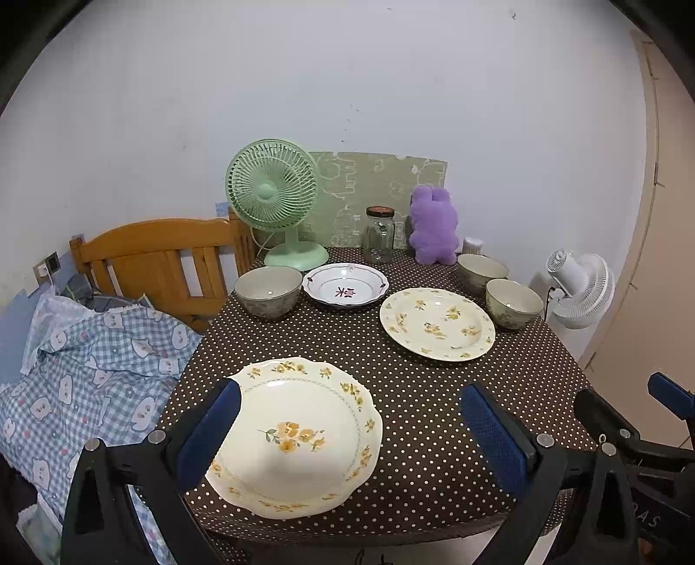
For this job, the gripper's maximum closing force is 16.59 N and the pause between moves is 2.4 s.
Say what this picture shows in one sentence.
It shows a robot or hand-held gripper's view of a bedroom table set with plates, bowls and a few other items, with a bed beside it.
i need the depth for the scalloped plate @ (300, 435)
~282 mm
Q: distance between the scalloped plate @ (300, 435) and the point at (565, 214)?
~1066 mm
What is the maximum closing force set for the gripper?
16.59 N
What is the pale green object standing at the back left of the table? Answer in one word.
Fan
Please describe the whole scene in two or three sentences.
A table with a dark polka-dot cloth holds floral plates, bowls, a green fan, a glass jar and a purple stuffed toy against a pale wall. To the left is a wooden bed with blue checked bedding, and a white fan is on the right near a door. Dark gripper parts with blue pads show at the bottom and right of the picture.
